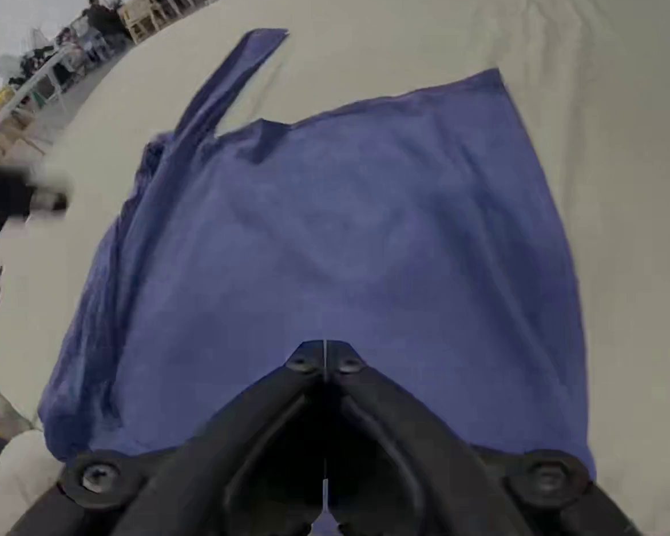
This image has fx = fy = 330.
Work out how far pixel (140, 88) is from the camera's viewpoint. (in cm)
65.5

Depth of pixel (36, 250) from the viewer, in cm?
46.7

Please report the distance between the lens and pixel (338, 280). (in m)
0.240

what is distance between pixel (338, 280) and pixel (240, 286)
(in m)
0.086

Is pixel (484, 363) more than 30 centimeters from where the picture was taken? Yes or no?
No

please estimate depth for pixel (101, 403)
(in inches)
9.8

